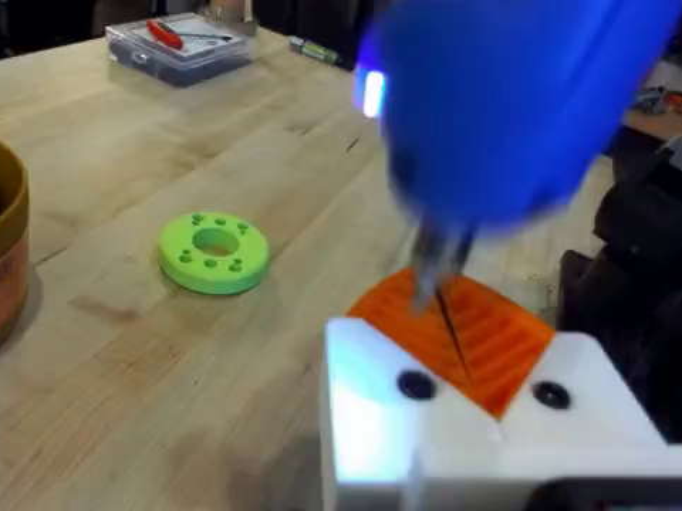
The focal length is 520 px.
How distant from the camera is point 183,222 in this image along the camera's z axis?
0.424 metres

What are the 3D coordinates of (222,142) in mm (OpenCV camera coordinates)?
(-139, -132, 596)

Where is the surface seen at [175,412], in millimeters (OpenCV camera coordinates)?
(-100, 95, 306)

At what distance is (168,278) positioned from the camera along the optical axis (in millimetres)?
393

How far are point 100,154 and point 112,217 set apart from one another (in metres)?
0.113

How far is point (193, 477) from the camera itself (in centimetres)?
27.8

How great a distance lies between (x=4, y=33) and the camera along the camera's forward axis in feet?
7.708

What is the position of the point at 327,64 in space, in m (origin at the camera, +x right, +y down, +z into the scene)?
(-0.025, -0.339, 0.922)

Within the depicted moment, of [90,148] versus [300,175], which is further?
[300,175]

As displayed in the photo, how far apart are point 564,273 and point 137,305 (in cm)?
39.8

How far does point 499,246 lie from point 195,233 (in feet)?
1.070

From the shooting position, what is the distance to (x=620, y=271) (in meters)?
0.406

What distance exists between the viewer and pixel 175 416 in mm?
303

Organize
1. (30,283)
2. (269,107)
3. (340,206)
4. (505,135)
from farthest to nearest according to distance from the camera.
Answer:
1. (269,107)
2. (340,206)
3. (30,283)
4. (505,135)

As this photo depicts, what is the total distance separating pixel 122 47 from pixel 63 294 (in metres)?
0.472

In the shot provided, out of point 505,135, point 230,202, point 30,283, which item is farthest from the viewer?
point 230,202

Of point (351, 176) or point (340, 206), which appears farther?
point (351, 176)

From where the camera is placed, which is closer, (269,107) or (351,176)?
(351,176)

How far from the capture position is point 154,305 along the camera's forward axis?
1.208 feet

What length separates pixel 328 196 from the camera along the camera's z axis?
0.561m

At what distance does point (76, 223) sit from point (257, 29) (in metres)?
0.708

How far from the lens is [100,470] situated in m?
0.266

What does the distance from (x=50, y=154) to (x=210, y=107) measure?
230 mm
